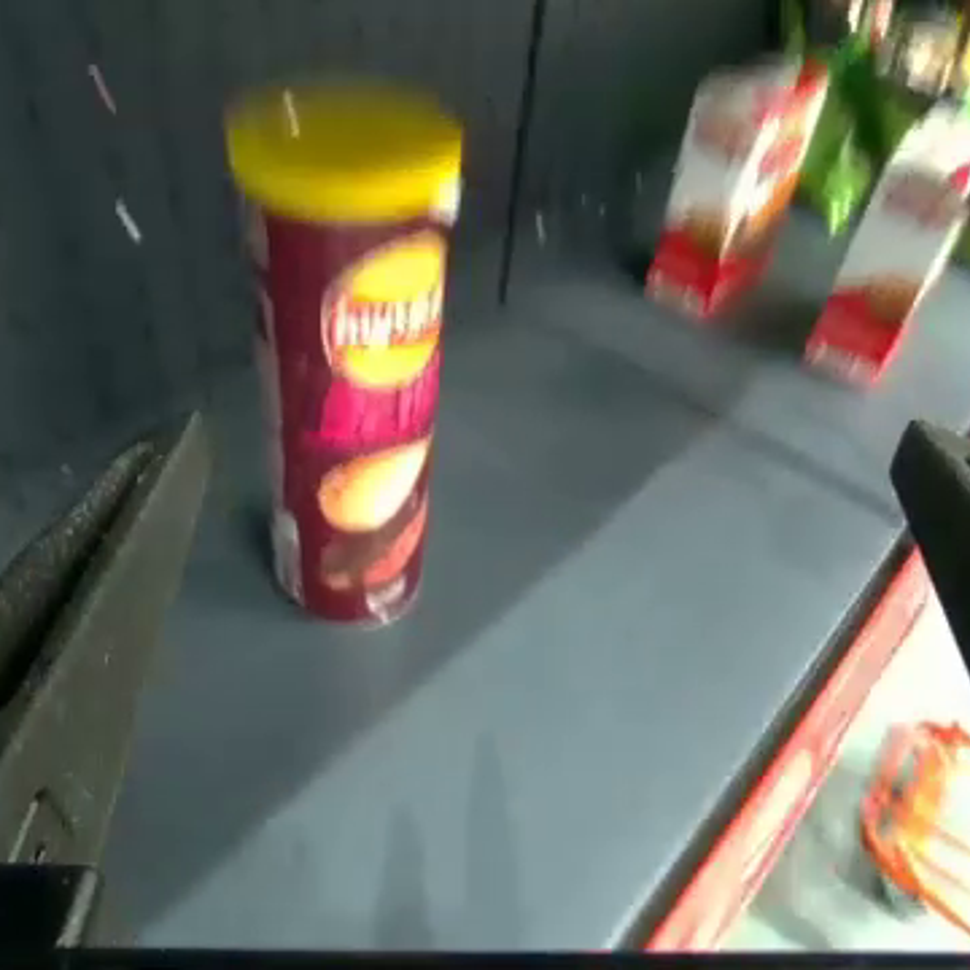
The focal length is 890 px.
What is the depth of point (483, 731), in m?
0.334
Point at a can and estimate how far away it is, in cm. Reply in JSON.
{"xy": [340, 146], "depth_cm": 22.3}
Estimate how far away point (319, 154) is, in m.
0.219
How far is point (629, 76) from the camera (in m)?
0.536
